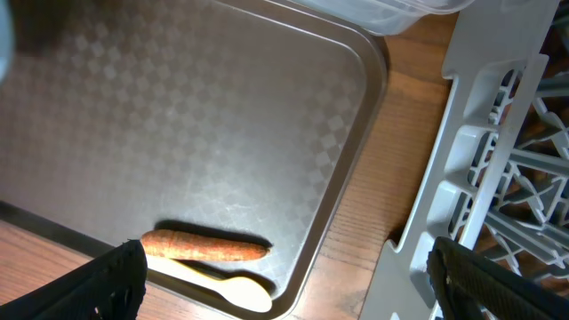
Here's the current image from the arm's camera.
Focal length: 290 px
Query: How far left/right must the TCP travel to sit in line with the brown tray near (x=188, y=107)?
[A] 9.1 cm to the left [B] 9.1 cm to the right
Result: [A]
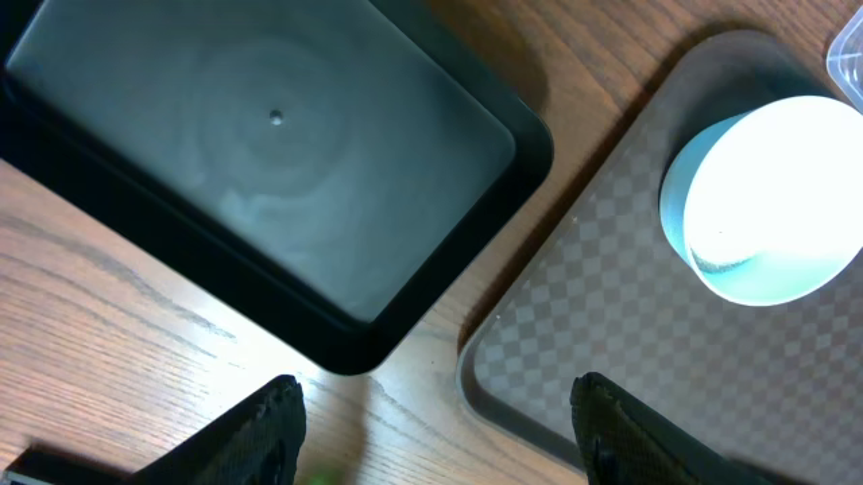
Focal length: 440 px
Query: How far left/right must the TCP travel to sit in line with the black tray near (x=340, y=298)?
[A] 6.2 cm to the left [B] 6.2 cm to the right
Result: [A]
